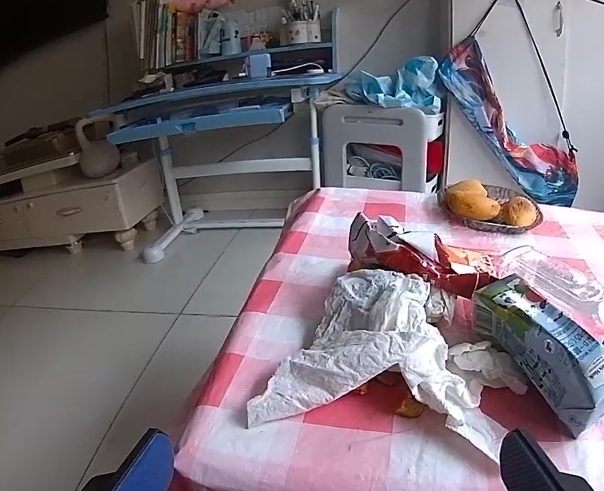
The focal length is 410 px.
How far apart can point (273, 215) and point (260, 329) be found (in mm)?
1333

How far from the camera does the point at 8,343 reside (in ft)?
3.480

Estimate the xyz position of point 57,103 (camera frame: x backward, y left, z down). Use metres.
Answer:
(-1.676, 1.206, -0.753)

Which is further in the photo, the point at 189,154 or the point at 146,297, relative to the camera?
the point at 189,154

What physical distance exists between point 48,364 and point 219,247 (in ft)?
2.434

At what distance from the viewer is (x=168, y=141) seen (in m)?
1.502

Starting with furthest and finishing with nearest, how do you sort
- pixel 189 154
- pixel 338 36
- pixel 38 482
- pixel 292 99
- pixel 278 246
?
pixel 189 154, pixel 338 36, pixel 292 99, pixel 38 482, pixel 278 246

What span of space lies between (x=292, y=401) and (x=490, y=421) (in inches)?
4.98

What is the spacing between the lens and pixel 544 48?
1058 millimetres

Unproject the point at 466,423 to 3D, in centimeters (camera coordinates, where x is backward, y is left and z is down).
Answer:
(-21.4, -9.9, 10.5)

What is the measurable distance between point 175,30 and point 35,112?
96.6cm

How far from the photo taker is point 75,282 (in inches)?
53.53

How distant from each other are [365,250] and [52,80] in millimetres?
2022

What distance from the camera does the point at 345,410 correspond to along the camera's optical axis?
0.241 m

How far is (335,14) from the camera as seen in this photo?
1287 millimetres

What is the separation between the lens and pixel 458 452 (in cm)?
20.2

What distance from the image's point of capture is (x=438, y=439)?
213 mm

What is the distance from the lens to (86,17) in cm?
143.1

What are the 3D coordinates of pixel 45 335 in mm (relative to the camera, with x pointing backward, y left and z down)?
(-1074, 812, 242)

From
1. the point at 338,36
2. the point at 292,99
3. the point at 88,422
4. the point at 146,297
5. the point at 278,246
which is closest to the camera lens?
the point at 278,246

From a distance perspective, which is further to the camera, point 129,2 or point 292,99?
point 129,2

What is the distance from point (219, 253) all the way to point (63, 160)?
76.0 cm

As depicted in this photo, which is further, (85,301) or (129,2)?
(129,2)
